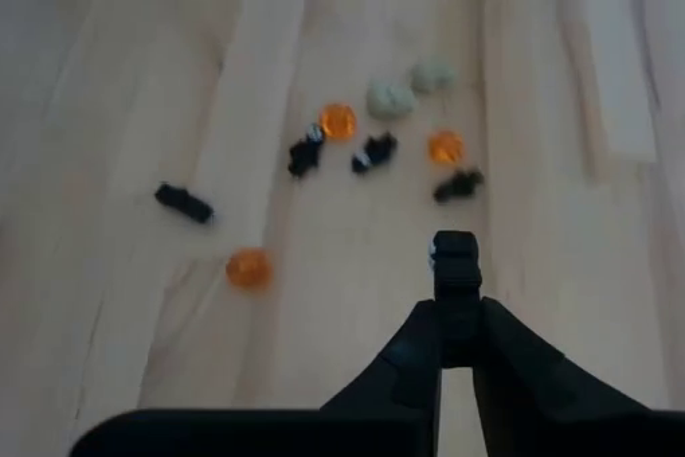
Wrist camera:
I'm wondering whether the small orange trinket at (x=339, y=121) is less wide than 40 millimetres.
yes

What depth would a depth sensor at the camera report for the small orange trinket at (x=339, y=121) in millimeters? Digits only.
285

